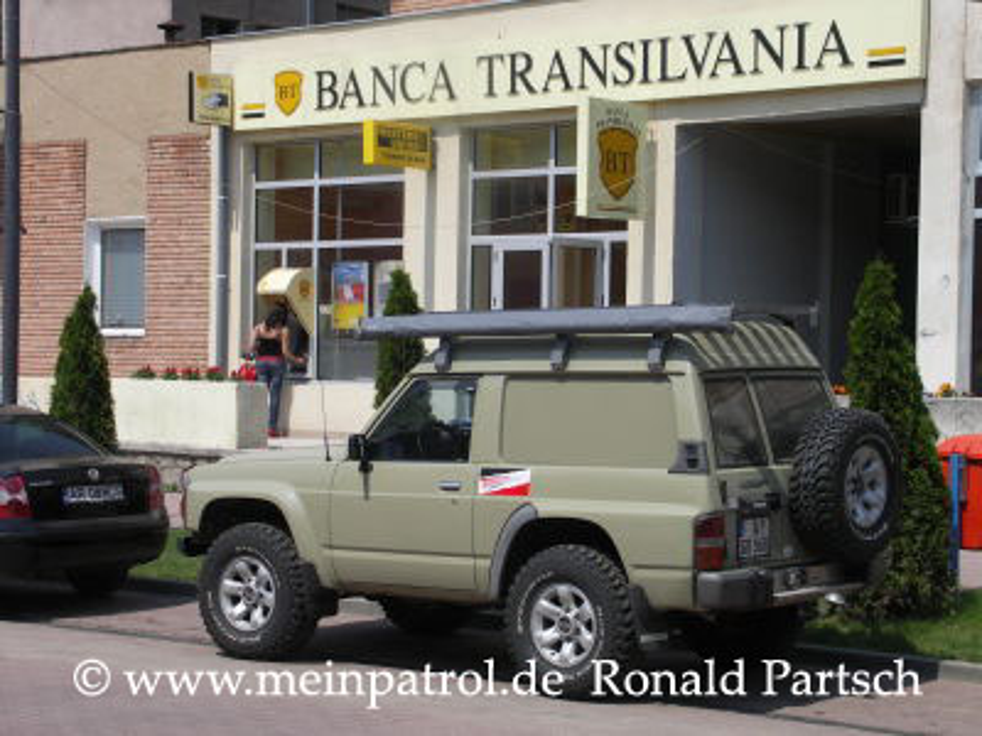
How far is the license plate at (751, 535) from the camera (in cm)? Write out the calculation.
Edges: (753, 516), (753, 559)
True span ~ 22.1 cm
Span in the image = 559 - 516 = 43 px
Focal length ~ 2410 px
Distance from the camera = focal length * true span / span in the image = 2410 * 22.1 / 43 = 1238.6 cm
